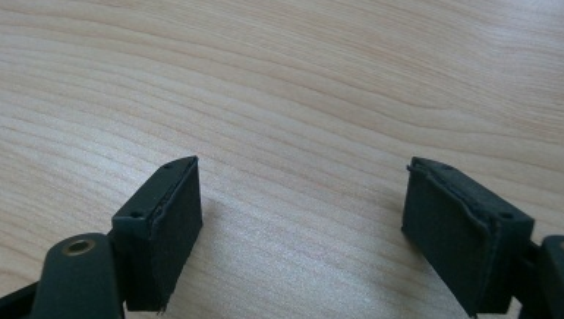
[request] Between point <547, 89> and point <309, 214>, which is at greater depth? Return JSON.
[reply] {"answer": "point <547, 89>"}
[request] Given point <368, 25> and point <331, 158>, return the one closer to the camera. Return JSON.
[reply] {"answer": "point <331, 158>"}
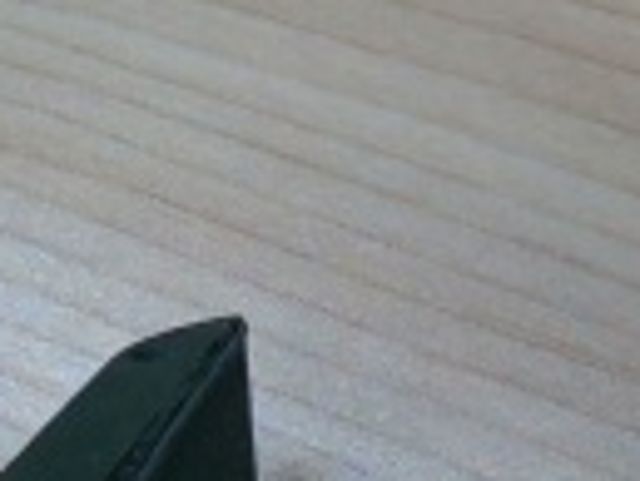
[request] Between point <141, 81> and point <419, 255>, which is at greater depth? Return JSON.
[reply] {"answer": "point <141, 81>"}
